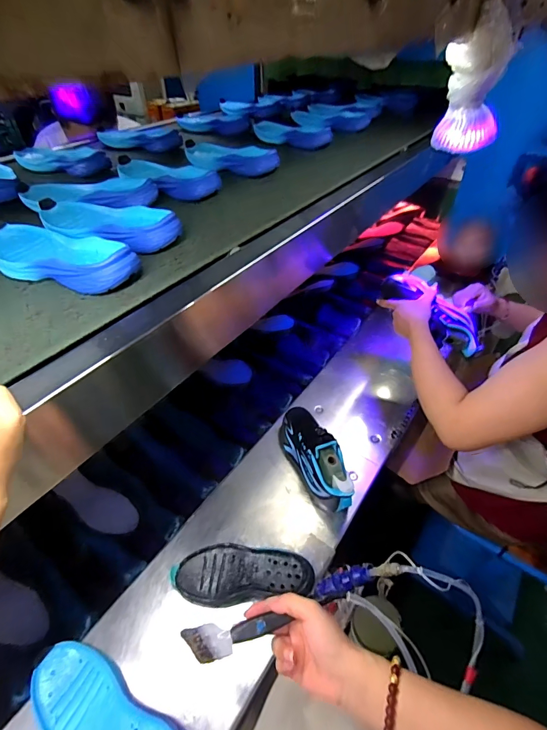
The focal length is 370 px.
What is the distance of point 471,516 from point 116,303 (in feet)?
2.68

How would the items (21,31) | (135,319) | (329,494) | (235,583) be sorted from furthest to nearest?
(329,494), (235,583), (135,319), (21,31)

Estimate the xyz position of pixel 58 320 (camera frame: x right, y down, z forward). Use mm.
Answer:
(-242, -50, 414)

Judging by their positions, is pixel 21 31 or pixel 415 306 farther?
pixel 415 306

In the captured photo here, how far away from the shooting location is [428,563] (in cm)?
108.0

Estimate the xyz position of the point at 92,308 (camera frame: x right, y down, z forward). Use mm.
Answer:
(-209, -66, 426)

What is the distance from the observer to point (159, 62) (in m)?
0.17

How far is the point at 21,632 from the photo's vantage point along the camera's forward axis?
529 millimetres

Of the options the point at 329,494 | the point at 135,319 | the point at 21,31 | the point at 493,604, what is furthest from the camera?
the point at 493,604

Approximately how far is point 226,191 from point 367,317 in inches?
22.29

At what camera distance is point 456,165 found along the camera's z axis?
3.862ft

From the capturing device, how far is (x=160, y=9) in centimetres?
16.3

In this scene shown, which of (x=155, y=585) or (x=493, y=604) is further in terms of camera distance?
(x=493, y=604)

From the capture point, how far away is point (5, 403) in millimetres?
295

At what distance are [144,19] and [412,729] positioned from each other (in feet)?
1.68

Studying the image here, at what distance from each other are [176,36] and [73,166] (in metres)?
0.73

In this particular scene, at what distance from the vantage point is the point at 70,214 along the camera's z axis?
56.8cm

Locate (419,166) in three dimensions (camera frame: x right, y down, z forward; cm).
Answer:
(36.4, -49.6, 92.0)

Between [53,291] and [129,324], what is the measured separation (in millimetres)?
130

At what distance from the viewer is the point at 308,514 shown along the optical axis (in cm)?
65.7

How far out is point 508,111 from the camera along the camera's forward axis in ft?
3.39

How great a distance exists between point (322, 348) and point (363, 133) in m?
0.59

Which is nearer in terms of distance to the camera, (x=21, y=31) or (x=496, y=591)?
(x=21, y=31)
